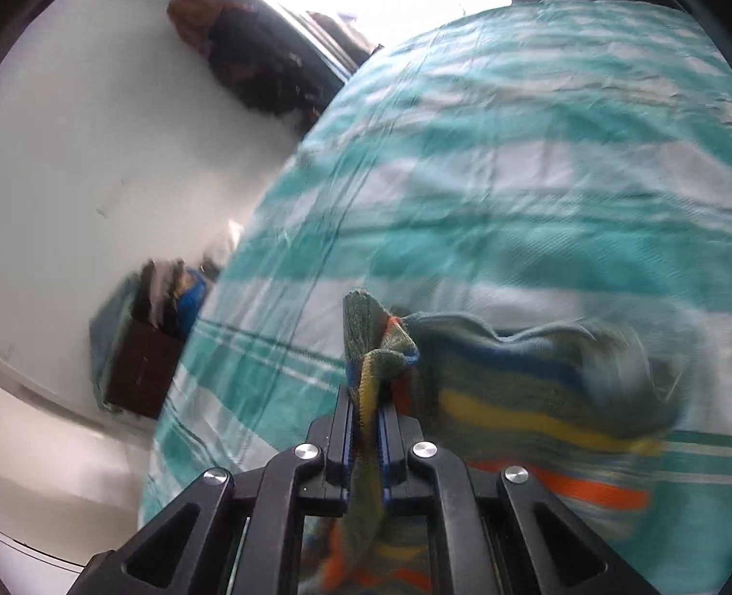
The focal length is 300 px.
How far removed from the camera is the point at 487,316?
0.163 metres

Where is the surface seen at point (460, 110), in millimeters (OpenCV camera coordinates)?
(116, -232, 302)

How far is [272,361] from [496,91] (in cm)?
40.8

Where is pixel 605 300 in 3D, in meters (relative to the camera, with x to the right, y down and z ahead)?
(0.130, -0.001, 0.123)

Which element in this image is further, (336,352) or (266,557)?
(336,352)

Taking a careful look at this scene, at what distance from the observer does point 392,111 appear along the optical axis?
409 millimetres

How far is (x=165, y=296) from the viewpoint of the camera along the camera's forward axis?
3.835ft

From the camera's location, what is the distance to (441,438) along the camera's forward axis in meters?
0.135

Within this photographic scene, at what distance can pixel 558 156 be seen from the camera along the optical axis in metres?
0.188

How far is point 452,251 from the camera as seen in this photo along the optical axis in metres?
0.206

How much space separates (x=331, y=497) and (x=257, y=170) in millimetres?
2081

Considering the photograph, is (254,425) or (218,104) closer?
(254,425)

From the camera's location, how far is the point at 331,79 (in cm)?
172.0

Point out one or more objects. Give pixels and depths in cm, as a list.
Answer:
- garment [527,386]: 11.9 cm
- dark wooden cabinet [137,367]: 101.9 cm
- bedsheet [503,179]: 21.1 cm

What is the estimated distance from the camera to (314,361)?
0.774ft

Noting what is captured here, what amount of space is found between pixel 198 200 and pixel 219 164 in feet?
0.918

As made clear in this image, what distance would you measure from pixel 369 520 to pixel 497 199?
0.225 m

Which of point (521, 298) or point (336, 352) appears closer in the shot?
point (521, 298)
